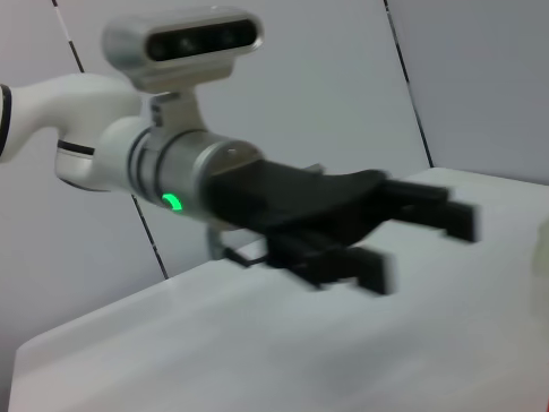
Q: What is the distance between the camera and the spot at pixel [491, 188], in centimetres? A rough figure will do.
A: 80 cm
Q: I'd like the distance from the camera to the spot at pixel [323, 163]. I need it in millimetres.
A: 939 mm
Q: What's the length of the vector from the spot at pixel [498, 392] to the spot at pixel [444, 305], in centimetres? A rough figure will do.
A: 14 cm
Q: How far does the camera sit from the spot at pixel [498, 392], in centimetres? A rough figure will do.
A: 44 cm
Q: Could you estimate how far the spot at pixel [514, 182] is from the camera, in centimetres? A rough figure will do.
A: 79 cm
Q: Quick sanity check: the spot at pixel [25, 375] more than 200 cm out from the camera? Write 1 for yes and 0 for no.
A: 0
